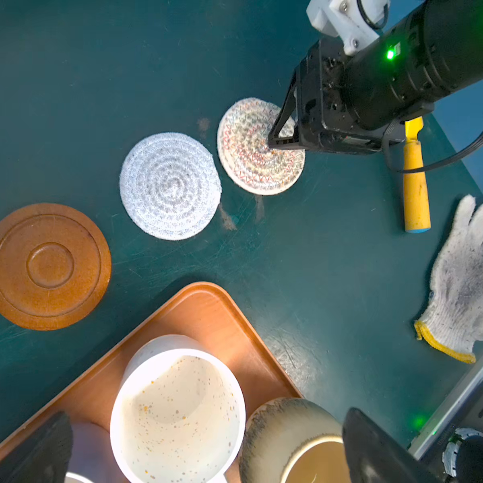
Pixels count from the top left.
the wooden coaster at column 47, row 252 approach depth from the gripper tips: 167 mm
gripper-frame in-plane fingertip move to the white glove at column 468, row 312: 338 mm right, 119 mm down
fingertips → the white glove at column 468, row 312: 420 mm
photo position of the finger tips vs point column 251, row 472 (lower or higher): higher
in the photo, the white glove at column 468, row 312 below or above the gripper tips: above
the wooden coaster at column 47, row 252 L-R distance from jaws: 144 mm left
